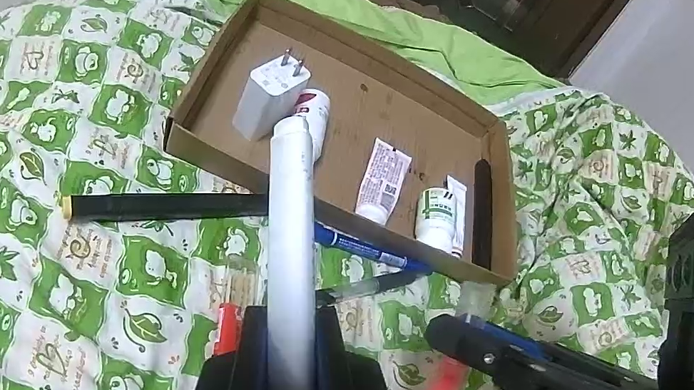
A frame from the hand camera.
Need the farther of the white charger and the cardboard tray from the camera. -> the cardboard tray
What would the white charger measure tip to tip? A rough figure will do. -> 72 mm
